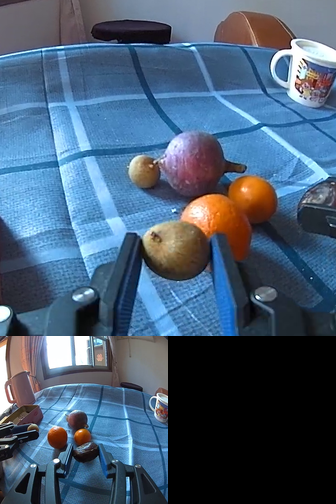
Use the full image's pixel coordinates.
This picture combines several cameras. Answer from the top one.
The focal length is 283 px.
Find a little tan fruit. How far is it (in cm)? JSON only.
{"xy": [144, 171], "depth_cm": 22.0}
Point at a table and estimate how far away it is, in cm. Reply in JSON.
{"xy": [91, 112], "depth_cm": 31.3}
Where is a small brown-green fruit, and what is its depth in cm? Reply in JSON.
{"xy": [176, 256], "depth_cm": 10.5}
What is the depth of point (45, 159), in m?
0.246
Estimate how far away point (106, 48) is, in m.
0.372
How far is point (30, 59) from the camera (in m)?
0.326
